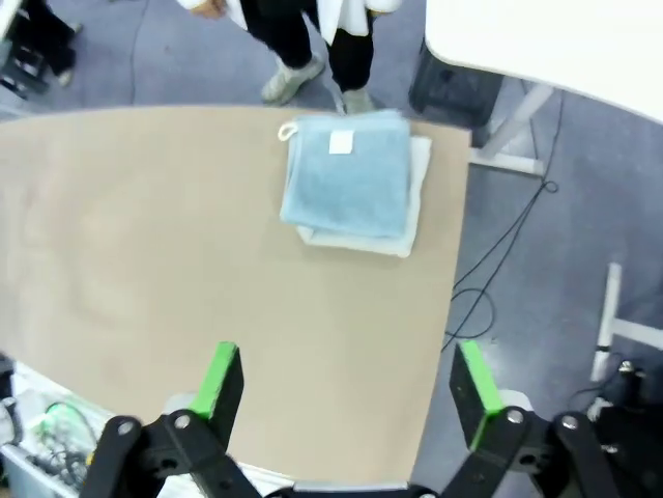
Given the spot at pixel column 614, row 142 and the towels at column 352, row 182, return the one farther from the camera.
The spot at pixel column 614, row 142
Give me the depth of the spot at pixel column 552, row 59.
About 0.517 metres
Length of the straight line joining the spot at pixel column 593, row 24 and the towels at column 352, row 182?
About 0.597 metres
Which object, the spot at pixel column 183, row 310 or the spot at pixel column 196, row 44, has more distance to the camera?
The spot at pixel column 196, row 44
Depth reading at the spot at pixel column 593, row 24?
About 0.500 metres
